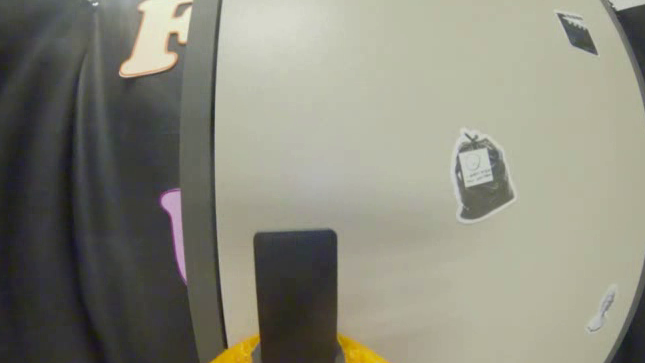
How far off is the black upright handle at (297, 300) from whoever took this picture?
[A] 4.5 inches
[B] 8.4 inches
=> A
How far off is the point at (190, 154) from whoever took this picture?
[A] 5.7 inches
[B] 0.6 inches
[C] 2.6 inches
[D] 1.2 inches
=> A
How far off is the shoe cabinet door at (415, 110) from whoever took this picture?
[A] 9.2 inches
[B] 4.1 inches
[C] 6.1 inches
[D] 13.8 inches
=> C
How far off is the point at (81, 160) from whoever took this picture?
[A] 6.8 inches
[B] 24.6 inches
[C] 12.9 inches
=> B
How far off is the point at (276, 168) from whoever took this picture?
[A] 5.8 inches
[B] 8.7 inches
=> A
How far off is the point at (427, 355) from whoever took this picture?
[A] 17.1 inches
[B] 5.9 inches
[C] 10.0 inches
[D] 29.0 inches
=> B
